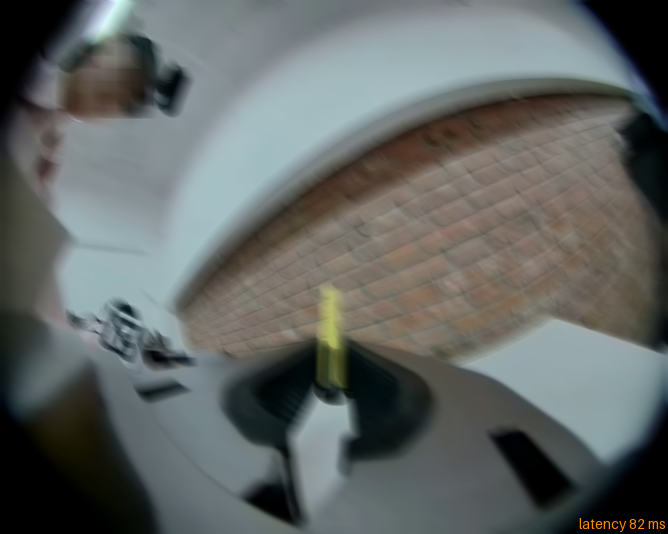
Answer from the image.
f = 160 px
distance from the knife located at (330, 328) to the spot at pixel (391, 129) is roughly 56.0 centimeters
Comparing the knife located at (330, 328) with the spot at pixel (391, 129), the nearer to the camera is the knife located at (330, 328).
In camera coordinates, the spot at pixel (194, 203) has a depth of 80.4 centimeters.
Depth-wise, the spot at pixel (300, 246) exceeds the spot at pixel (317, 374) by 46.5 centimeters.
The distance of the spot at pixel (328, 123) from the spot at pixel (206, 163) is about 103.5 centimeters.
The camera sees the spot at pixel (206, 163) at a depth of 81.1 centimeters.
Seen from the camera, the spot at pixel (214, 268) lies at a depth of 85.8 centimeters.
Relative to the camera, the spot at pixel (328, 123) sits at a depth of 38.0 centimeters.
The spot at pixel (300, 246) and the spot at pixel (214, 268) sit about 70.9 centimeters from each other.
